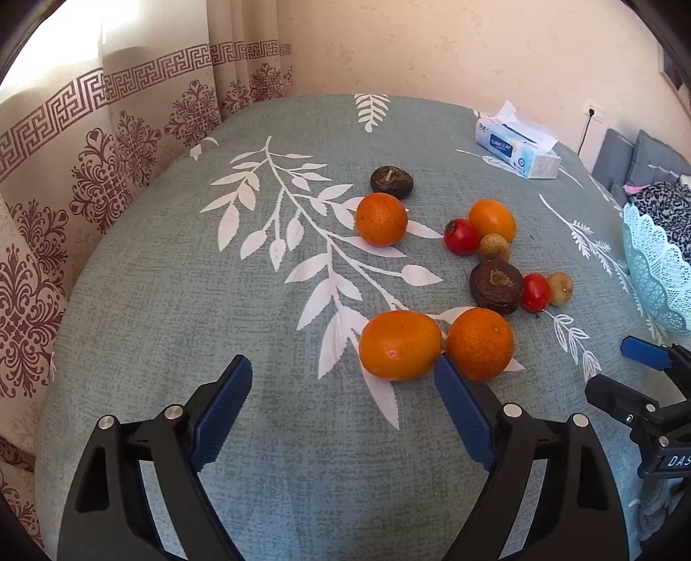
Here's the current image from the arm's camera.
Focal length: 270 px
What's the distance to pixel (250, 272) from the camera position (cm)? 17.5 cm
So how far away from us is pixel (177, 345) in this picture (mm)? 135 mm
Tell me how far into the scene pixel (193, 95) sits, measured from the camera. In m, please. 0.324 m
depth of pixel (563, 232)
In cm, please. 21.8 cm
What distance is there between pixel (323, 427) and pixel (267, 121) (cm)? 42.7 cm
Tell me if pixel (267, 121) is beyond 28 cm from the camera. Yes
